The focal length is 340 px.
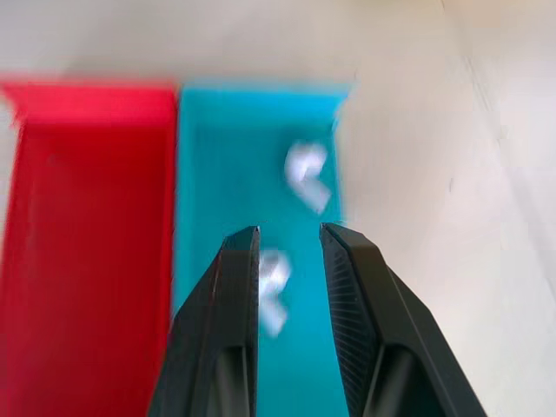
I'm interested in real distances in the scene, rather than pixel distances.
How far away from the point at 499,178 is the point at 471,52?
10.5cm

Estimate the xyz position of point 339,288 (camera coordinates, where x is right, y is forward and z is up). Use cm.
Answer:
(1.5, 8.0, -1.9)

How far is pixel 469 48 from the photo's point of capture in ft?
0.890

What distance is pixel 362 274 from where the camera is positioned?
0.224 feet

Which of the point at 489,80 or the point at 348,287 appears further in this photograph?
the point at 489,80

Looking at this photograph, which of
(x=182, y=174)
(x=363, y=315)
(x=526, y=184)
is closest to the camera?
(x=363, y=315)

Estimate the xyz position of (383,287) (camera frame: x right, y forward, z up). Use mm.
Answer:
(21, 66, -15)

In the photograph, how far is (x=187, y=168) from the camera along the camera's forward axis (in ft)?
0.622

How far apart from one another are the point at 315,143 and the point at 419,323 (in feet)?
0.555

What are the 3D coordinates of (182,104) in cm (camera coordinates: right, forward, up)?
(-5.1, 19.3, 5.8)

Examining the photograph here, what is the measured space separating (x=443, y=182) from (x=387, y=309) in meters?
0.208

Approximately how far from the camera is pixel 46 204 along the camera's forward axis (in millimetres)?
198

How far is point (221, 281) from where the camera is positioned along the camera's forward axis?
68 mm

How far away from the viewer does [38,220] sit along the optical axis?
0.642ft

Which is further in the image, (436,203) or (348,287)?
(436,203)

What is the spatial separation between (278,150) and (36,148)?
0.144 metres

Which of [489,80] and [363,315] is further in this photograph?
[489,80]

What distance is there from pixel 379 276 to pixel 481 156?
0.758 ft

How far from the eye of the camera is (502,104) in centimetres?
26.5

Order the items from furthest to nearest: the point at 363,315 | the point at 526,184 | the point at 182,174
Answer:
the point at 526,184 > the point at 182,174 > the point at 363,315

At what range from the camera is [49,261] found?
192 mm

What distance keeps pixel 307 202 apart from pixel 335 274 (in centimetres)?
12.5

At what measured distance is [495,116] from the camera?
26.1cm
